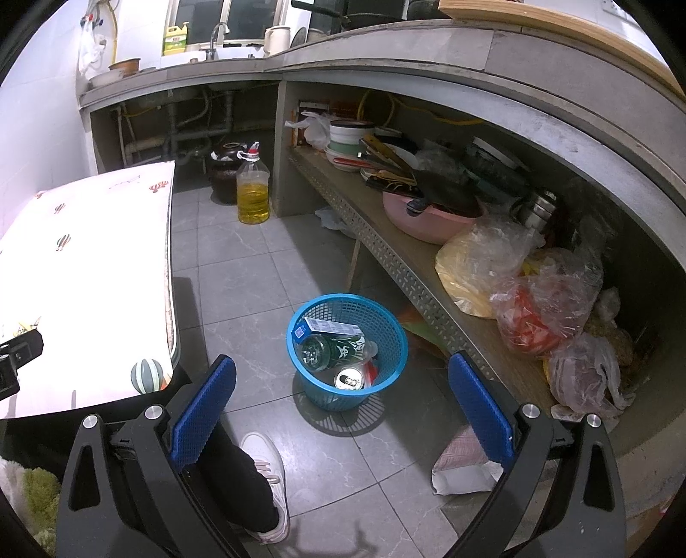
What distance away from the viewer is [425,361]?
75.2 cm

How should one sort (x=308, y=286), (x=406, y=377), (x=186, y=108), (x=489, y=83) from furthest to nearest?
(x=186, y=108), (x=308, y=286), (x=406, y=377), (x=489, y=83)

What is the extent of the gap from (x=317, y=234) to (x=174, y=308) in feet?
3.275

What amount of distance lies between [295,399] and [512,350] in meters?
0.514

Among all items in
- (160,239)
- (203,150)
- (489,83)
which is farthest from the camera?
(203,150)

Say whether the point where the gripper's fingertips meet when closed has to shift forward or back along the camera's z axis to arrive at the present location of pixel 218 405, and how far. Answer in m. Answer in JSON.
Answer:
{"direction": "back", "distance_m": 0.042}

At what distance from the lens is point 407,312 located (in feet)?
2.364

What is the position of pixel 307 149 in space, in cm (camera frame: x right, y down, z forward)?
(-13.3, -54.9, 97.6)

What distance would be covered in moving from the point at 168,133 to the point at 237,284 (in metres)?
1.118

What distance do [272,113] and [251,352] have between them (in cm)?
139.6

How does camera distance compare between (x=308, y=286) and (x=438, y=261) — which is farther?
(x=308, y=286)

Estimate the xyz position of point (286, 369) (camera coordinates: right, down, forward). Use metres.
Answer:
(-0.146, 0.235, 0.681)

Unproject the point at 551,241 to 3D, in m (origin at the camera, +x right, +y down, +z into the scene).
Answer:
(0.518, -0.101, 0.485)

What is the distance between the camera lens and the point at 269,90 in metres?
1.193

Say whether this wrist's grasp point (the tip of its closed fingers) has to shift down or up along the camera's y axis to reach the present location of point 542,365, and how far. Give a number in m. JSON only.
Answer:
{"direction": "down", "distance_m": 0.103}

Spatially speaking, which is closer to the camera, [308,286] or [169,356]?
[169,356]

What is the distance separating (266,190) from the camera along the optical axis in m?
1.121

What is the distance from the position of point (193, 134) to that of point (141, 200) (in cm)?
120.4

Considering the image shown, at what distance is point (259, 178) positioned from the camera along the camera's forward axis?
3.515 ft

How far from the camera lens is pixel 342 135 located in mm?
739

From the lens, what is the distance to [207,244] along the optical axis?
3.371 ft

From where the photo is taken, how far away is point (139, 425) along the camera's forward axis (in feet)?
0.176

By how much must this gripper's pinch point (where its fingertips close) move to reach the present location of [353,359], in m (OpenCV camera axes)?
(0.027, 0.118, 0.393)

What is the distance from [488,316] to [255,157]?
3.462 ft

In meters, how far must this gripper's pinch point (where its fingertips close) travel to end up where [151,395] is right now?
0.154

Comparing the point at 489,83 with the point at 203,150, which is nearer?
the point at 489,83

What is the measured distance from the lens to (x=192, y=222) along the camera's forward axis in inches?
44.78
